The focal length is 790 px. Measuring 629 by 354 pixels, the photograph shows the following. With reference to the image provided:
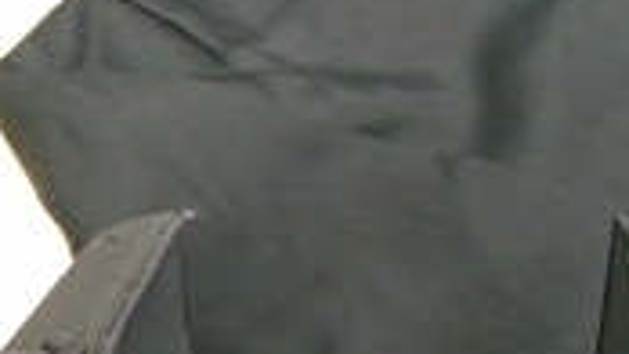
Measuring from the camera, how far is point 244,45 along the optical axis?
0.153 meters

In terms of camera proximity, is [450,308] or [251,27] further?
[251,27]

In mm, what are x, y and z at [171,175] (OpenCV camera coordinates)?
(-24, 0, 134)

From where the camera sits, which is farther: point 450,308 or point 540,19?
point 540,19

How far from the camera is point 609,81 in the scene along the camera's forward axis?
5.90 inches

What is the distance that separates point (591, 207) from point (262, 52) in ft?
0.219

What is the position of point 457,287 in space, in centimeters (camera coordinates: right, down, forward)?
(2.3, 1.8, 12.5)

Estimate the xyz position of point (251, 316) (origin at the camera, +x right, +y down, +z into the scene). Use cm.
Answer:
(-1.0, 2.1, 12.0)

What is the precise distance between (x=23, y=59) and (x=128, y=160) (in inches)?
1.21

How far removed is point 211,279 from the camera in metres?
0.122

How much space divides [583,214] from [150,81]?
8.1cm

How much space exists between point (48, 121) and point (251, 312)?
0.171ft

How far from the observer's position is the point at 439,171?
0.447 feet

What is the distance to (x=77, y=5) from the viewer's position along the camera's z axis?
6.09 inches

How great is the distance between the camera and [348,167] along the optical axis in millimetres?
135

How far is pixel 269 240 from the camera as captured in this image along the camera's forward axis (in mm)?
127

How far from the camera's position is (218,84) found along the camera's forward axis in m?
0.146

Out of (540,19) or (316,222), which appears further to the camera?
(540,19)

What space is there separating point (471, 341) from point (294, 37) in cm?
6.8

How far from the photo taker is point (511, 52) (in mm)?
152

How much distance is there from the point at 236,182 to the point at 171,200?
0.037 feet
